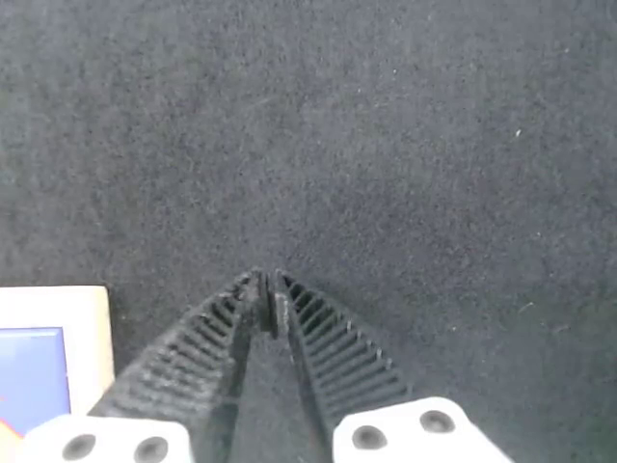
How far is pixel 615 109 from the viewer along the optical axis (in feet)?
0.420

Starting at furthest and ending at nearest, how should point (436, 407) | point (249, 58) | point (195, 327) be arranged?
point (249, 58) → point (195, 327) → point (436, 407)

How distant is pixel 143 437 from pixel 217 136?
86 millimetres

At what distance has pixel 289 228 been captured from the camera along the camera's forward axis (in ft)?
0.441

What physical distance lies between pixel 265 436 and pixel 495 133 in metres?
0.118

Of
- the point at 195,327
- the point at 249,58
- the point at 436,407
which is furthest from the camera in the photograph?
the point at 249,58

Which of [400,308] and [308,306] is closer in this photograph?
[308,306]

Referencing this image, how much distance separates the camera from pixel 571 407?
137 millimetres

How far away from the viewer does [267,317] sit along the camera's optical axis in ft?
0.408

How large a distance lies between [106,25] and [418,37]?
9.2 centimetres

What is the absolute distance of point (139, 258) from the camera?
137 mm

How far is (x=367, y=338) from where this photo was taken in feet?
0.323

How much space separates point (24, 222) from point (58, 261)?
1.6cm

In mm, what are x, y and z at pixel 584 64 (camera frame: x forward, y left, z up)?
(127, -82, 47)

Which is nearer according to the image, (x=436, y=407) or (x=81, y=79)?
(x=436, y=407)

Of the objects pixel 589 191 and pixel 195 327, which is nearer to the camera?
pixel 195 327

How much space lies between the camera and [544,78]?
5.04 inches

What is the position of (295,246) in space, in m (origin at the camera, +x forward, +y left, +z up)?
(0.135, 0.002, -0.007)

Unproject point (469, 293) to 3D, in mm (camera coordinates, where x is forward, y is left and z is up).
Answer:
(134, -51, -21)

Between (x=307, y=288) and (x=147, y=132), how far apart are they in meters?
0.068

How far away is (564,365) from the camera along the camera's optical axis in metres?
0.135

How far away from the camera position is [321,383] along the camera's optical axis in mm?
87

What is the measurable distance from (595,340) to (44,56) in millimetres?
188
